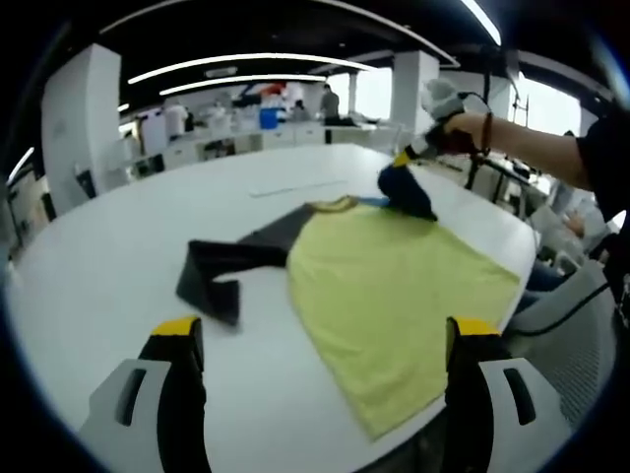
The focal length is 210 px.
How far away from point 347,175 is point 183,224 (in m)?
0.53

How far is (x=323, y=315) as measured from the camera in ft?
0.79

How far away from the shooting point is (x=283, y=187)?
584mm

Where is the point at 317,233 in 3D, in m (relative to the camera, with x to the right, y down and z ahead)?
(-0.010, 0.002, 0.386)

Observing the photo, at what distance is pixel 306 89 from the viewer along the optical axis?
5.46 meters

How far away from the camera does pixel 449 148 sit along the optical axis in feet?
0.95

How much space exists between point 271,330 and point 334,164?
72.0cm

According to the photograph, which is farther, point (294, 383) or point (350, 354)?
point (350, 354)

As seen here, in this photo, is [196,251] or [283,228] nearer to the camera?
[196,251]

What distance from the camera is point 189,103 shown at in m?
4.59

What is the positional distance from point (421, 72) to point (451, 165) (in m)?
2.16

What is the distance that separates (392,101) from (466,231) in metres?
4.80

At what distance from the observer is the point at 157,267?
0.29 meters

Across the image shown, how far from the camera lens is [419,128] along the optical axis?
12.145 ft

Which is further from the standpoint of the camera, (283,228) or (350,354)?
(283,228)

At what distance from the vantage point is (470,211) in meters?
0.51

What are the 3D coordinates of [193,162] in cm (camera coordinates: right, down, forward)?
(-142.8, -77.0, 190.5)

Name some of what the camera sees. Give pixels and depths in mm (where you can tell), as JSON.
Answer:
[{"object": "office", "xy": [226, 102], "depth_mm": 5042}, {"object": "garment", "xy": [394, 286], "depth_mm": 282}, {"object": "blue sleeve", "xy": [402, 189], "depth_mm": 409}, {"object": "table", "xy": [109, 266]}, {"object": "dark sleeve", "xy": [226, 271], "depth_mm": 296}]
